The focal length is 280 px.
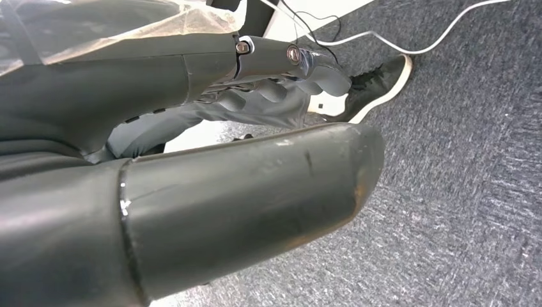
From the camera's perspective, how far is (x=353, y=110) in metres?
0.885
